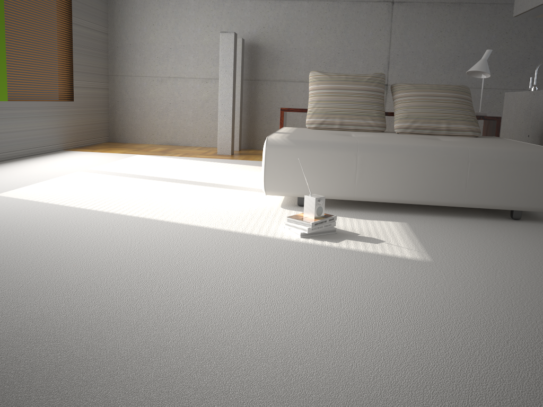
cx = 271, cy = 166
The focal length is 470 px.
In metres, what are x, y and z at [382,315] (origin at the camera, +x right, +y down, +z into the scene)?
(0.42, 0.57, 1.78)

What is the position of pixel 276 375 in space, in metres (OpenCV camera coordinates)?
(0.01, 0.61, 1.36)

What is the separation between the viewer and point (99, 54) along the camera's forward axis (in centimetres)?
727

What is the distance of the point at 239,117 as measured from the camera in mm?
7111

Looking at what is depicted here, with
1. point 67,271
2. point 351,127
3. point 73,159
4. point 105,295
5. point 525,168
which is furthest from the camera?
point 73,159

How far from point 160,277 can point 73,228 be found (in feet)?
3.19

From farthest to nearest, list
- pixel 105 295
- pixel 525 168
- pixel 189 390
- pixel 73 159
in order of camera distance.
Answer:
pixel 73 159, pixel 525 168, pixel 105 295, pixel 189 390

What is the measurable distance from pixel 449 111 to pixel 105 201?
3.17 m

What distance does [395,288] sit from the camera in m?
2.04

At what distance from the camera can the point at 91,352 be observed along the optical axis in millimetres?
1446

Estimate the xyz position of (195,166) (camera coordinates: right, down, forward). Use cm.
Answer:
(-87, 1, 540)

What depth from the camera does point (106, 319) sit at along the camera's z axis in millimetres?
1660

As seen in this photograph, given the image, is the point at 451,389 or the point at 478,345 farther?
the point at 478,345

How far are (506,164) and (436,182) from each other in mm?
482

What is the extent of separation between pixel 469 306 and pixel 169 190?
2688 millimetres

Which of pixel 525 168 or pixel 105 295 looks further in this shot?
pixel 525 168

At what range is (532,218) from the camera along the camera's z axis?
3464mm

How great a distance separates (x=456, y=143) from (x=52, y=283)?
2.93 meters

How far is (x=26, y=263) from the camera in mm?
2164

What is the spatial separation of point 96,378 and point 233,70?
5.46m

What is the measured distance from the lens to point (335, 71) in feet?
23.6

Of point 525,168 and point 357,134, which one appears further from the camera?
point 357,134

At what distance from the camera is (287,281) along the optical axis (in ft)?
6.82
